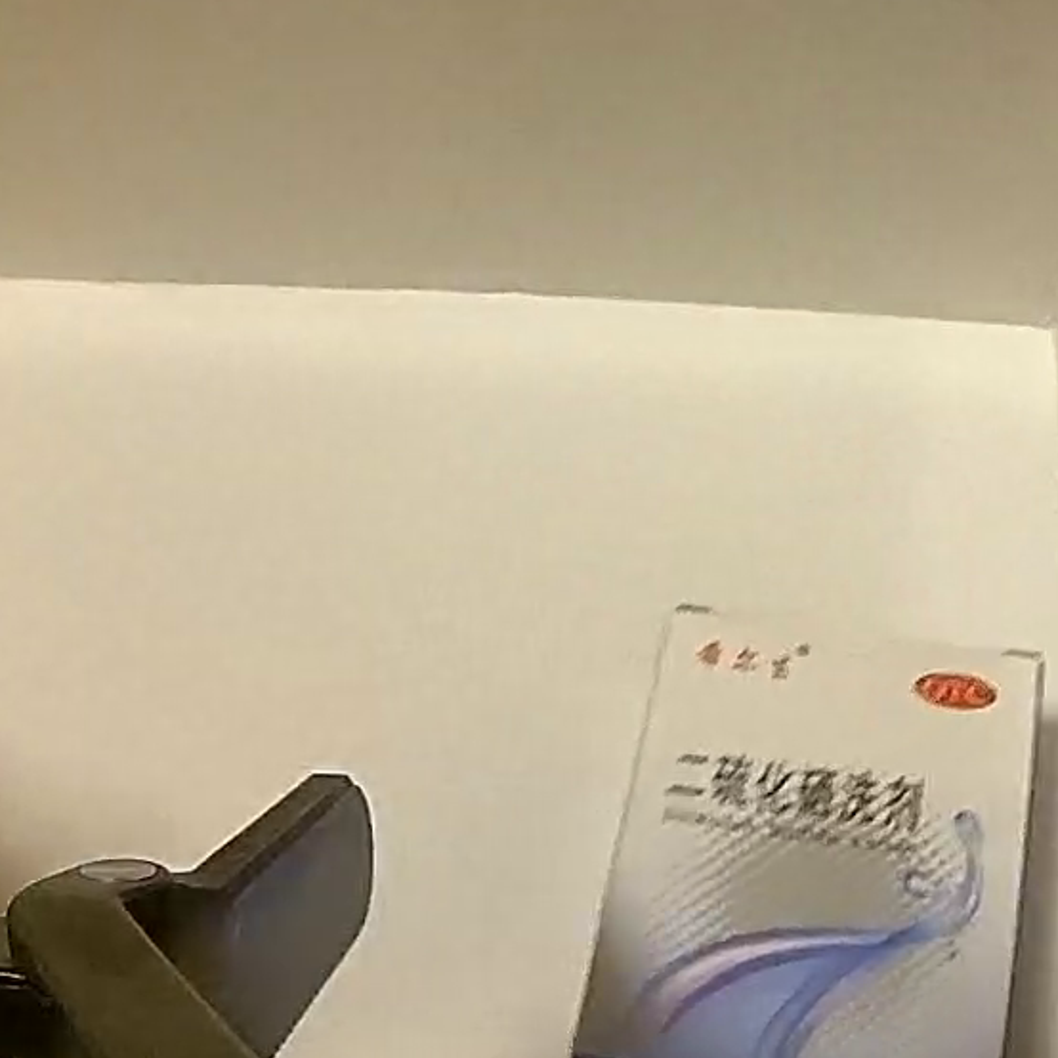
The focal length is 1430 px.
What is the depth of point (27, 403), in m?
0.323
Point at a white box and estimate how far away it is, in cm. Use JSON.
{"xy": [795, 1005], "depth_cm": 20.1}
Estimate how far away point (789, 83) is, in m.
0.274
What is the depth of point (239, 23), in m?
0.272
